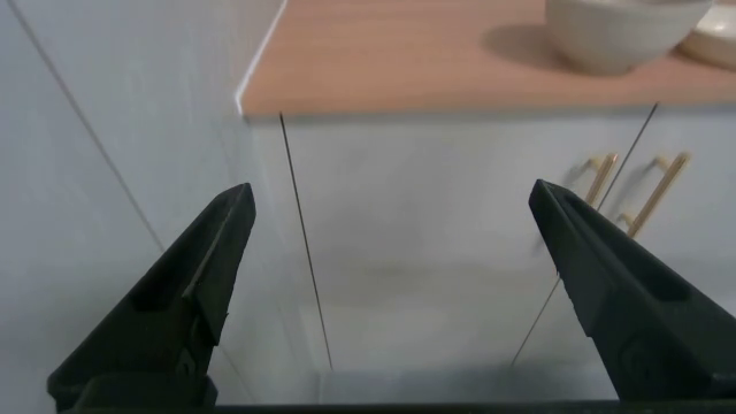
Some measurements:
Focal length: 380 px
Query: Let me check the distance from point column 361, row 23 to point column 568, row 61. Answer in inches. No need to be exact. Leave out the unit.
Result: 9
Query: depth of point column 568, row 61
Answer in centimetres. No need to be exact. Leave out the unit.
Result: 36
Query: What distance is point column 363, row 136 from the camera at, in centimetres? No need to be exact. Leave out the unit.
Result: 36
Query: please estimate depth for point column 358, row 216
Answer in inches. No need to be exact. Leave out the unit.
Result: 17
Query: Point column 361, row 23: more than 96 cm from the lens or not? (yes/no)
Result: no
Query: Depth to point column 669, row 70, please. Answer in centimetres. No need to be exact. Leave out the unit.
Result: 34
